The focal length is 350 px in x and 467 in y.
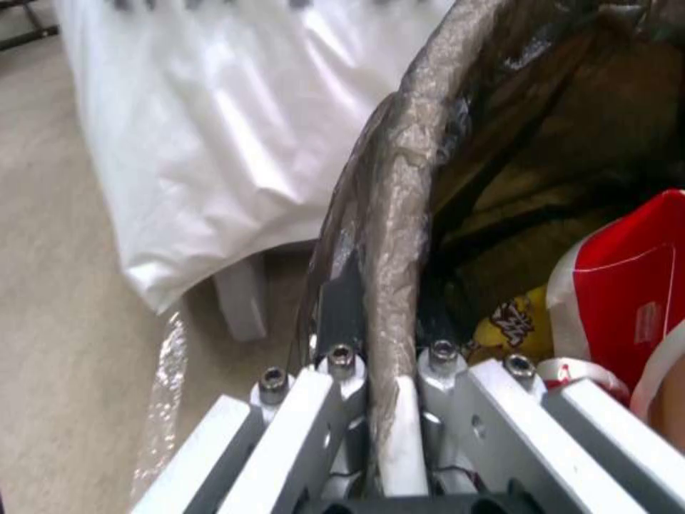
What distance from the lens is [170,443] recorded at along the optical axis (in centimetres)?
50.7

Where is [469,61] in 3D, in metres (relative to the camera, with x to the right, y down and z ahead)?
(0.044, -0.051, 0.119)

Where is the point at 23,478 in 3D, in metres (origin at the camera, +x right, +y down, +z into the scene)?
(-0.439, 0.227, 0.474)

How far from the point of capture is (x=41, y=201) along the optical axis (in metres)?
0.770

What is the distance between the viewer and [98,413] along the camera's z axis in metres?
0.529

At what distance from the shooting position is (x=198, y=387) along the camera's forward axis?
549mm

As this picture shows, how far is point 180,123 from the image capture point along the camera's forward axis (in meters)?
0.302

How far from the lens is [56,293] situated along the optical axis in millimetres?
638

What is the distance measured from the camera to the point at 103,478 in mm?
483

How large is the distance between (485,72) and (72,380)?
2.214 ft

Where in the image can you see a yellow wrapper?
[511,329]

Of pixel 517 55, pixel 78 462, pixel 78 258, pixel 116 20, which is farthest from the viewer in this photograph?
pixel 78 258

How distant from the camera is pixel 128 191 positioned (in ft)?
1.080

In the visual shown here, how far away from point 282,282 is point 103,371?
0.309m

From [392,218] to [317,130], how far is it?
0.235 meters

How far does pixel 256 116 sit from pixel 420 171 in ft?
0.775

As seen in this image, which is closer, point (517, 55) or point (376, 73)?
point (517, 55)

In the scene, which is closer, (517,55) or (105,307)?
(517,55)
